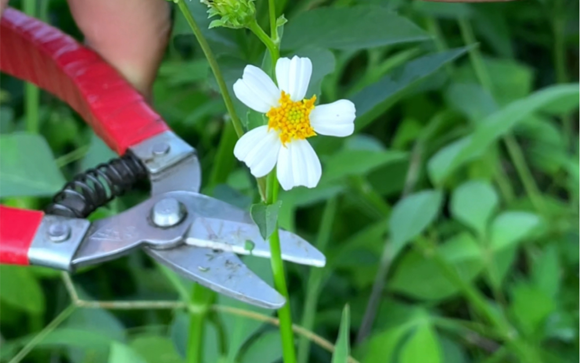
Q1. How wide should I open the fingers to get around the white flower at (288, 122)?
a. 1.3 inches
b. 2.0 inches
A1. a. 1.3 inches

Q2. What's the physical length of the metal spring on shears at (97, 186)?
a. 1.3 inches
b. 0.5 inches
c. 0.8 inches
A2. a. 1.3 inches

Q3. How much jaw opening does the metal spring on shears at (97, 186) require in inches?
A3. 0.5 inches

Q4. Who's closer to the camera, the white flower at (288, 122) or the green leaf at (350, 28)?
a. the white flower
b. the green leaf
A4. a. the white flower

Q5. Tell me how long the shear jaw at (194, 243) is, end to end.
a. 4.8 inches
b. 2.8 inches
A5. b. 2.8 inches

